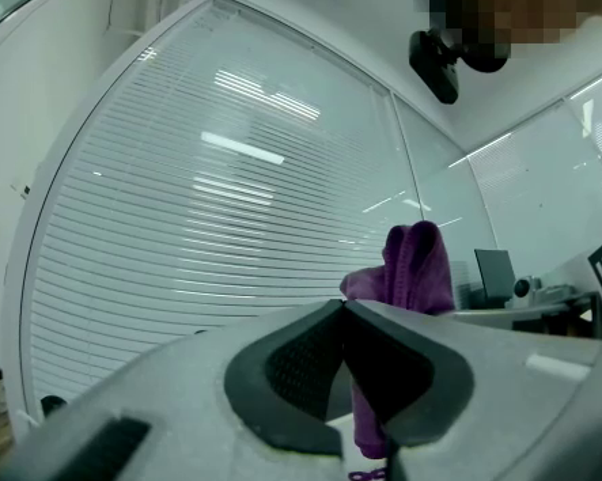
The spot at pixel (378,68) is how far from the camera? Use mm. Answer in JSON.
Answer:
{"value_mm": 1126}
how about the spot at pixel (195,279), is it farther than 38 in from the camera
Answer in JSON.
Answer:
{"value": false}
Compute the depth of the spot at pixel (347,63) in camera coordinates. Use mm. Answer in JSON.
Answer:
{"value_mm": 963}
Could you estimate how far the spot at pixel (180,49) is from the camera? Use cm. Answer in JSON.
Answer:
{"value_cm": 49}
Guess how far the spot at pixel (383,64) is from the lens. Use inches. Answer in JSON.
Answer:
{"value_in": 48}
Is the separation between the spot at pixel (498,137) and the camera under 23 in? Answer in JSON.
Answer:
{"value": false}
